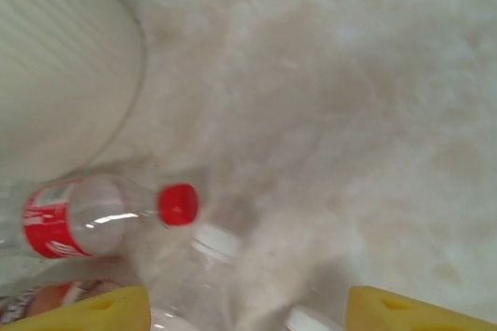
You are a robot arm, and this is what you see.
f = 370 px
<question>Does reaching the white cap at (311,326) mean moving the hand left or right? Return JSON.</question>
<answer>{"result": "right"}</answer>
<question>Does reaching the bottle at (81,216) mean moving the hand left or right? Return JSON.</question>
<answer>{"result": "left"}</answer>
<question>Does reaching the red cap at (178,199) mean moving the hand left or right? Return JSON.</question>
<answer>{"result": "left"}</answer>
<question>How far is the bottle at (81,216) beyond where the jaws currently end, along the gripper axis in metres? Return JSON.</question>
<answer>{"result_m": 0.151}</answer>
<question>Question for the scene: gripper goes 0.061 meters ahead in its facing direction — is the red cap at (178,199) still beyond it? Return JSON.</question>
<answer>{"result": true}</answer>
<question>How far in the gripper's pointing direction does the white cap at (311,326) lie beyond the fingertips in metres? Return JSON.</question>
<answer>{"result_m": 0.066}</answer>
